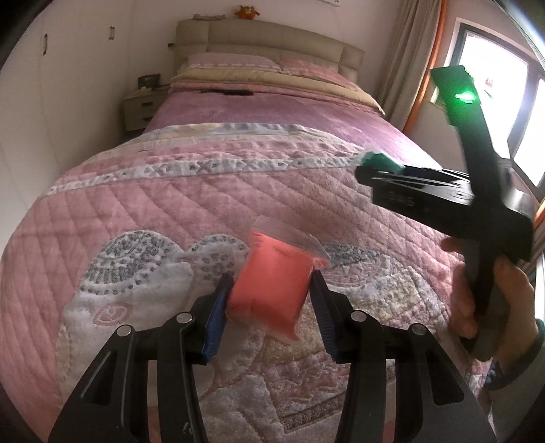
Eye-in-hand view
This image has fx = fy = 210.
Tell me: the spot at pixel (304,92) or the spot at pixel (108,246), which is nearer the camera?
the spot at pixel (108,246)
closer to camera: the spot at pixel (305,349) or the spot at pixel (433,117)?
the spot at pixel (305,349)
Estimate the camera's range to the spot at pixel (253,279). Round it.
10 centimetres
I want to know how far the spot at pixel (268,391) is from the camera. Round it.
9 centimetres
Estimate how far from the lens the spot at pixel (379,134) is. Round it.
106 centimetres
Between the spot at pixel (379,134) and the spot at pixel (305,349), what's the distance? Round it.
130 centimetres
